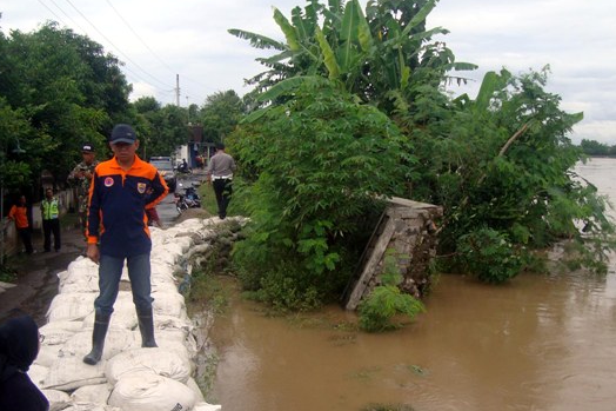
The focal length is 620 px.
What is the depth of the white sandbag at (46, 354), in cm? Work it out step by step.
Edges: (33, 364), (60, 345)
Physical size ≈ 18.8 cm
Size in the image = √((60 - 33)² + (364 - 345)²) = 33 px
Distance = focal length · physical size / size in the image = 620 · 18.8 / 33 = 353.2 cm
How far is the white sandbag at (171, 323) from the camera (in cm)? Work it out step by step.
Edges: (154, 321), (193, 326)
Physical size ≈ 27.7 cm
Size in the image = √((193 - 154)² + (326 - 321)²) = 39 px
Distance = focal length · physical size / size in the image = 620 · 27.7 / 39 = 440.4 cm
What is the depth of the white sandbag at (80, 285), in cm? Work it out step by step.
Edges: (59, 285), (98, 284)
Physical size ≈ 32.7 cm
Size in the image = √((98 - 59)² + (285 - 284)²) = 39 px
Distance = focal length · physical size / size in the image = 620 · 32.7 / 39 = 519.8 cm
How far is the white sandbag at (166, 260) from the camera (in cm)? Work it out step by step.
Edges: (151, 255), (178, 261)
Physical size ≈ 29.3 cm
Size in the image = √((178 - 151)² + (261 - 255)²) = 28 px
Distance = focal length · physical size / size in the image = 620 · 29.3 / 28 = 648.8 cm
